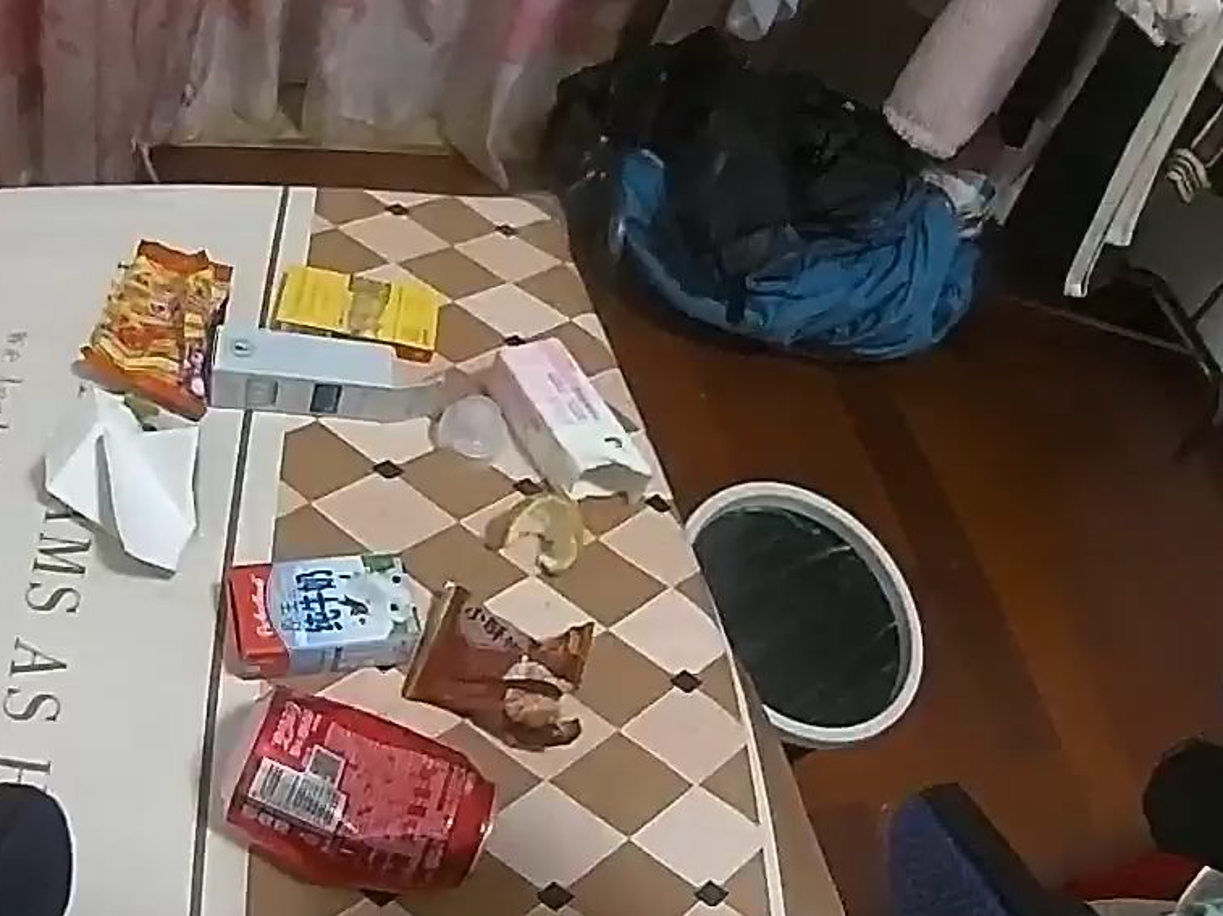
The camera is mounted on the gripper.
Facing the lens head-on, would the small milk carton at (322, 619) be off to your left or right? Right.
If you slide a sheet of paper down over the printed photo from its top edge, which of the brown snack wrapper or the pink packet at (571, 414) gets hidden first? The pink packet.
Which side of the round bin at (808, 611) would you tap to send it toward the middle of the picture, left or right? Right.
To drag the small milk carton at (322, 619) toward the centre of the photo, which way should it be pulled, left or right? Right.
